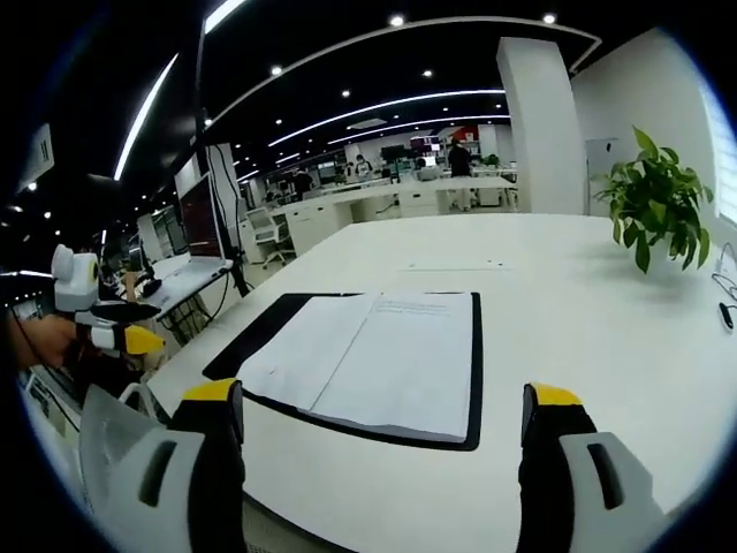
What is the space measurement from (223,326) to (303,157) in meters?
6.058

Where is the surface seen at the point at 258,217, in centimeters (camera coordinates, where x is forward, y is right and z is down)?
(307.6, -169.7, -93.2)

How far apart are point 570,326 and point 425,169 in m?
4.271

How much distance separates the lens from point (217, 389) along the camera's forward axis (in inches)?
3.17

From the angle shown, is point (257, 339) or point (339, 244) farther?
point (339, 244)

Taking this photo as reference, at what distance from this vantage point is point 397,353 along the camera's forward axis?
1.112 feet

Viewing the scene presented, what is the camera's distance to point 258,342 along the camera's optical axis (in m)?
0.440

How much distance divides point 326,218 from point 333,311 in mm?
2399

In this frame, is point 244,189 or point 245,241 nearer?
point 245,241

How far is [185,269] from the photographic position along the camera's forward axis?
0.633 m

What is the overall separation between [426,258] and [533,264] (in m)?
0.291

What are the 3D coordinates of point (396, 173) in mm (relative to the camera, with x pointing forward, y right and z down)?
(5499, 454, -2662)

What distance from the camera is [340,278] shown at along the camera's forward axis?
651 mm

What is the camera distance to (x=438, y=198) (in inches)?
91.19

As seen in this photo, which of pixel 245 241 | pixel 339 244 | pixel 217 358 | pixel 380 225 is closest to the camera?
pixel 217 358

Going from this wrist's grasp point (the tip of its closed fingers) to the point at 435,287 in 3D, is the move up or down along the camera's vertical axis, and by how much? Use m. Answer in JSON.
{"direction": "up", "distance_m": 0.052}

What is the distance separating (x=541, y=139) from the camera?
5.958ft

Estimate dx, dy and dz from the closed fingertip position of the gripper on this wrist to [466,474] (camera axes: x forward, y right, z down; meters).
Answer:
(0.044, 0.082, 0.123)

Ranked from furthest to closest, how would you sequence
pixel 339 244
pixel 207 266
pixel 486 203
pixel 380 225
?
pixel 486 203 → pixel 380 225 → pixel 339 244 → pixel 207 266

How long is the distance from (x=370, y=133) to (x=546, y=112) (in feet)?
15.589

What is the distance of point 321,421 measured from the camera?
0.860 feet

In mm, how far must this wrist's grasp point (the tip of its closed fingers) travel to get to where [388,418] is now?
147

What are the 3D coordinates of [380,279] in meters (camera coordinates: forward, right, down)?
(0.597, 0.006, -0.008)

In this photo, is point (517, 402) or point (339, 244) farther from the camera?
point (339, 244)

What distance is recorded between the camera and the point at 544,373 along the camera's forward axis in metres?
0.249

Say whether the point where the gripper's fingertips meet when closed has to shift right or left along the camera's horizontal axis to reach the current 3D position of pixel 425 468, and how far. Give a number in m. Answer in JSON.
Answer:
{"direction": "right", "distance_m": 0.043}

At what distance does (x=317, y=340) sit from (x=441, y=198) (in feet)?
8.315
